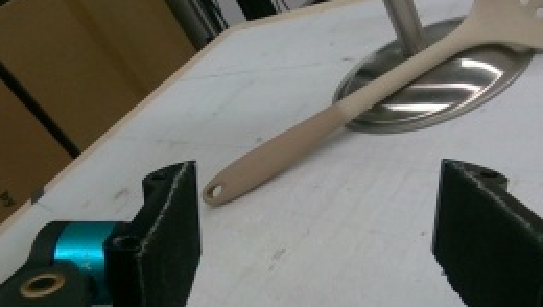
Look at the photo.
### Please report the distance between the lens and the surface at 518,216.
75 mm

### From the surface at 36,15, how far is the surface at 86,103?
383 mm

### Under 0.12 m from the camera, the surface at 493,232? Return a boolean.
true

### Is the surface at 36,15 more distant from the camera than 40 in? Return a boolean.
true

